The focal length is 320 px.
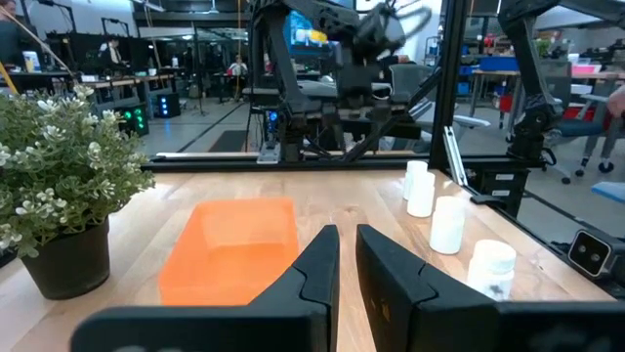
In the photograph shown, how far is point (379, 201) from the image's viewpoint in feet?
1.96

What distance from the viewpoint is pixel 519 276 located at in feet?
1.28

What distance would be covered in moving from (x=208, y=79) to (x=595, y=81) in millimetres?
5184

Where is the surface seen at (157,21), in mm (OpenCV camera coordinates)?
(-2422, -2427, 4815)

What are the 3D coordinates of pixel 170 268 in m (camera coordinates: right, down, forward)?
(-0.140, 0.086, 0.304)

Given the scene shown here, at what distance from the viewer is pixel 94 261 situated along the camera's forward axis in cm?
35.2

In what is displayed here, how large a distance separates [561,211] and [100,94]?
5402 millimetres

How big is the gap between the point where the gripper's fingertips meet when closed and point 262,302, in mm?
56

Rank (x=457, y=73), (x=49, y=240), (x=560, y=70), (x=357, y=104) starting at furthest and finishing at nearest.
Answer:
(x=560, y=70)
(x=457, y=73)
(x=357, y=104)
(x=49, y=240)

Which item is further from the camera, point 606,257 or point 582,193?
point 582,193

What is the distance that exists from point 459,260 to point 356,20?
41.2 centimetres

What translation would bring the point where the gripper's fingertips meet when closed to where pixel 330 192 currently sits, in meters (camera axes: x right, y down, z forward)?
(0.021, 0.008, 0.532)

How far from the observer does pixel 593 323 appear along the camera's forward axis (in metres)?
0.04

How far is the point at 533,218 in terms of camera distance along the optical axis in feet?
7.43

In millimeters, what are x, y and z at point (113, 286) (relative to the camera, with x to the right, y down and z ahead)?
(-237, 126, 367)

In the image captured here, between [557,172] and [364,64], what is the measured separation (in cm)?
358.0

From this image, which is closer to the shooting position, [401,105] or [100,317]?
[100,317]

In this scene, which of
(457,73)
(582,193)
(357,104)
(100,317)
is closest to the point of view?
(100,317)

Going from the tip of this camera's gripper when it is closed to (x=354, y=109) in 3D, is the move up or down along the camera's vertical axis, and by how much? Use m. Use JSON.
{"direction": "up", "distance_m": 0.139}

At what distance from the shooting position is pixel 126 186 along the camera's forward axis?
0.32 m

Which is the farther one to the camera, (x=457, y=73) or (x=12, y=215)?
(x=457, y=73)

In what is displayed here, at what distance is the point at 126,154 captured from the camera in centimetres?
33.3

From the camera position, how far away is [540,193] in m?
2.71

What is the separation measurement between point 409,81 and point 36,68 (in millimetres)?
4105

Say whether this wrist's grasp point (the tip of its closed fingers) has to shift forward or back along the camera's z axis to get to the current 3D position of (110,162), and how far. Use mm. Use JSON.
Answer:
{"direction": "forward", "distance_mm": 182}

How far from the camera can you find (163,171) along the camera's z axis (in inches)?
29.22

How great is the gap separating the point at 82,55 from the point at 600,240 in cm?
526.2
